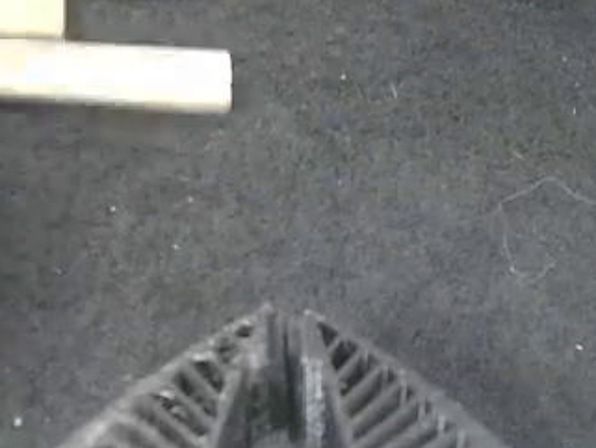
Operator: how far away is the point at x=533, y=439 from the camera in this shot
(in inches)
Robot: 6.3
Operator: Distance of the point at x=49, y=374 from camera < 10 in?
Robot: Yes.
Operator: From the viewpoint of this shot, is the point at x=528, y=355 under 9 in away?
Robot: Yes.
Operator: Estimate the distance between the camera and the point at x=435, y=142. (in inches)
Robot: 6.7
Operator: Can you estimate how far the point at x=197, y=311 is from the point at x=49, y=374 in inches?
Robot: 1.1
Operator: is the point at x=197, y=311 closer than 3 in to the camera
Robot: No.
